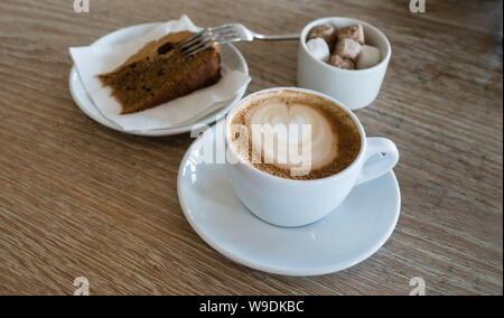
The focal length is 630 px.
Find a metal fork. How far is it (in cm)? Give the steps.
Pixel: (225, 37)
Edge pixels: (179, 41), (298, 34)
Apparent span = √((298 - 179)² + (41 - 34)²) = 119 px
True span ≈ 10.7 cm
Distance from the camera = focal length × true span / apparent span = 630 × 10.7 / 119 = 56.6 cm
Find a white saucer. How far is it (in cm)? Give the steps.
Pixel: (285, 243)
Edge pixels: (182, 207), (388, 236)
Apparent span = √((388 - 182)² + (236 - 207)²) = 208 px
True span ≈ 14.2 cm
Distance from the camera = focal length × true span / apparent span = 630 × 14.2 / 208 = 43.0 cm
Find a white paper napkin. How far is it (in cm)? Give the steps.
Pixel: (164, 112)
Edge pixels: (76, 67), (233, 99)
Apparent span = √((233 - 76)² + (99 - 67)²) = 160 px
True span ≈ 13.7 cm
Distance from the camera = focal length × true span / apparent span = 630 × 13.7 / 160 = 53.9 cm
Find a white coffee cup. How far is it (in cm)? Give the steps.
Pixel: (304, 193)
Edge pixels: (234, 188), (398, 159)
Apparent span = √((398 - 234)² + (188 - 159)²) = 167 px
True span ≈ 11.0 cm
Distance from the camera = focal length × true span / apparent span = 630 × 11.0 / 167 = 41.5 cm
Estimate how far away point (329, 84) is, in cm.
53.4
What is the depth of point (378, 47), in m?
0.561
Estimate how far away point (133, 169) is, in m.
0.483
